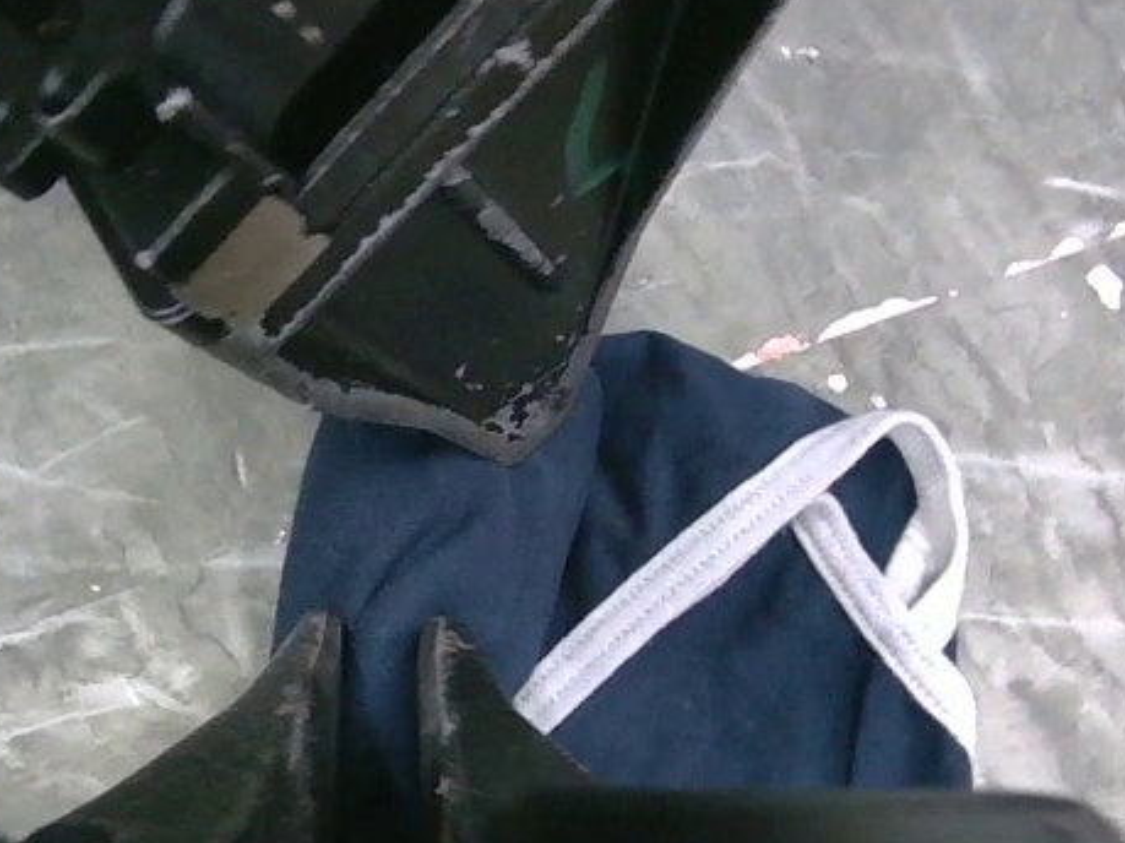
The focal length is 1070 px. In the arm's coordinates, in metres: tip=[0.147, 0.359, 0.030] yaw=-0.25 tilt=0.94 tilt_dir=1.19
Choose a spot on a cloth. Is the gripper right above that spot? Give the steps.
Cloth: at (748, 702)
Going straight down, the gripper lands at: (375, 636)
Gap right in the picture ≈ 0.062 m
Gap up in the picture ≈ -0.011 m
Picture right, in the arm's axes = (cos(yaw), sin(yaw)) = (cos(-0.25), sin(-0.25)) = (0.969, -0.247)
Picture up, in the arm's axes = (-sin(yaw), cos(yaw)) = (0.247, 0.969)
Move = gap right × picture right + gap up × picture up = 0.062 × (0.969, -0.247) + (-0.011) × (0.247, 0.969) = (0.057, -0.026) m
Goal = tip + move = (0.147, 0.359) + (0.057, -0.026) = (0.204, 0.333) m
Distance to move = √(0.057² + (-0.026)²) = 0.063 m
Lined up (within 0.02 m)? 0.063 ≥ 0.02, so no
